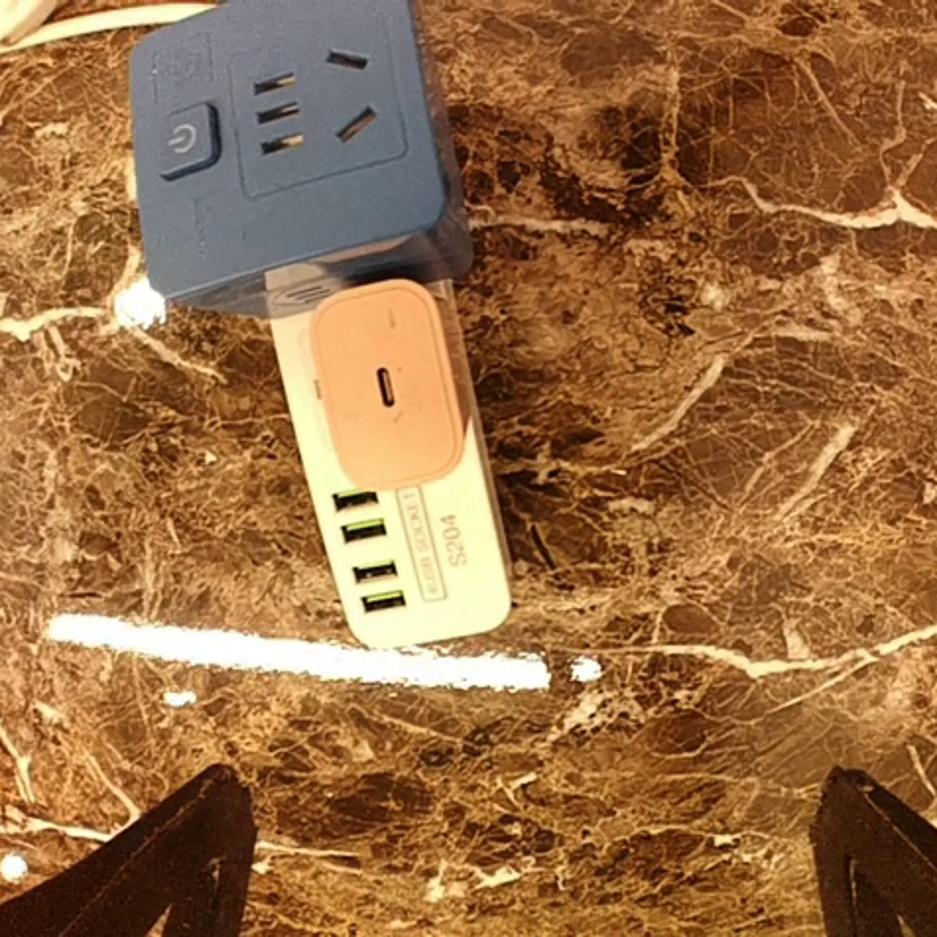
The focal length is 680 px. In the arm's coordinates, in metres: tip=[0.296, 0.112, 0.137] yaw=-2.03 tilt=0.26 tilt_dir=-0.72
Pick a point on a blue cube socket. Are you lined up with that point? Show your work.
Blue cube socket: pixel (298, 166)
Going straight down, the gripper lands at: (514, 589)
Error right in the image ≈ -0.038 m
Error up in the image ≈ 0.103 m
Image right, in the arm's axes = (cos(yaw), sin(yaw)) = (cos(-2.03), sin(-2.03)) = (-0.443, -0.896)
Image up, in the arm's axes = (-sin(yaw), cos(yaw)) = (0.896, -0.443)
Move = error right × image right + error up × image up = -0.038 × (-0.443, -0.896) + 0.103 × (0.896, -0.443) = (0.109, -0.012) m
Target = tip + move = (0.296, 0.112) + (0.109, -0.012) = (0.405, 0.100) m
Length of the move = √(0.109² + (-0.012)²) = 0.110 m
Lined up (within 0.02 m)? 0.110 ≥ 0.02, so no
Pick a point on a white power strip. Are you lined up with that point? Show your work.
White power strip: pixel (420, 560)
Going straight down, the gripper lands at: (514, 589)
Error right in the image ≈ -0.026 m
Error up in the image ≈ 0.010 m
Image right, in the arm's axes = (cos(yaw), sin(yaw)) = (cos(-2.03), sin(-2.03)) = (-0.443, -0.896)
Image up, in the arm's axes = (-sin(yaw), cos(yaw)) = (0.896, -0.443)
Move = error right × image right + error up × image up = -0.026 × (-0.443, -0.896) + 0.010 × (0.896, -0.443) = (0.020, 0.019) m
Target = tip + move = (0.296, 0.112) + (0.020, 0.019) = (0.316, 0.131) m
Length of the move = √(0.020² + 0.019²) = 0.028 m
Lined up (within 0.02 m)? 0.028 ≥ 0.02, so no
